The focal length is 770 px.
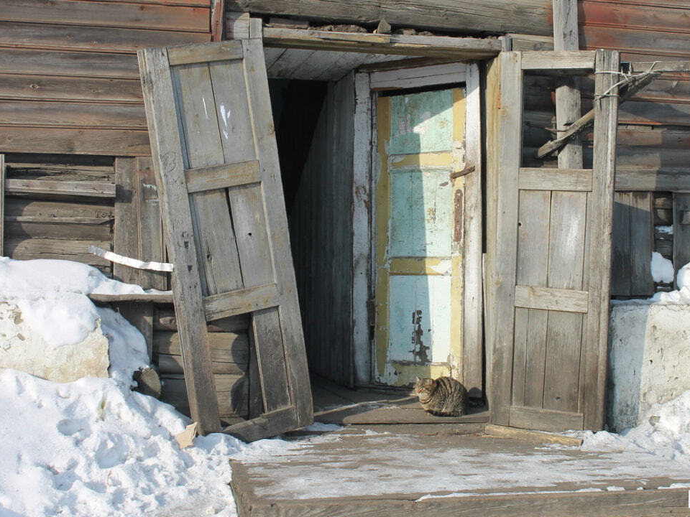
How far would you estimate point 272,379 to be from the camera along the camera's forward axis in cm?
505

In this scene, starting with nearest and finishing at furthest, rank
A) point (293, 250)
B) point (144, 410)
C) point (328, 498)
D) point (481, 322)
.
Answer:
point (328, 498), point (144, 410), point (481, 322), point (293, 250)

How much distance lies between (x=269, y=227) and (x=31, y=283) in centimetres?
155

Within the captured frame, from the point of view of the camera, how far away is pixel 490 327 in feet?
18.4

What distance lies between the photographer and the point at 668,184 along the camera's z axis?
5882 mm

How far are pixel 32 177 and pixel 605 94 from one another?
3827mm

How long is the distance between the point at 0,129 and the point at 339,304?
2.97 m

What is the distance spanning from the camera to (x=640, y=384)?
5432 millimetres

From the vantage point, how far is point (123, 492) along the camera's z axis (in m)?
3.94

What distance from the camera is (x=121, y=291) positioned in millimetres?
5117

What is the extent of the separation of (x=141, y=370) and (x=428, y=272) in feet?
7.78

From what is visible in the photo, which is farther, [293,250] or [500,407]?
[293,250]

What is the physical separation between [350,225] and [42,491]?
3.29m

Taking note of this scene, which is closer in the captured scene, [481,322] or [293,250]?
[481,322]

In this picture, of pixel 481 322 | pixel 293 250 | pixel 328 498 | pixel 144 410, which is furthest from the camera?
pixel 293 250

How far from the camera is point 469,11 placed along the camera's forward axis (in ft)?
18.3

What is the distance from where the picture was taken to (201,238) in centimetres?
489

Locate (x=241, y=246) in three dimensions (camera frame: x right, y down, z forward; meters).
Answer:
(-0.67, -0.08, 5.01)

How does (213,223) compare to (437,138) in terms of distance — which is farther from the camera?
(437,138)

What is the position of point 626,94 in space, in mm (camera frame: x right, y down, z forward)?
(1891, -1104, 5156)

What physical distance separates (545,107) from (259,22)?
2180 mm

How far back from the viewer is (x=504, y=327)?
17.4 feet

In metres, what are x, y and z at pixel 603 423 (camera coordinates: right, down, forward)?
(1.77, 1.13, 5.25)
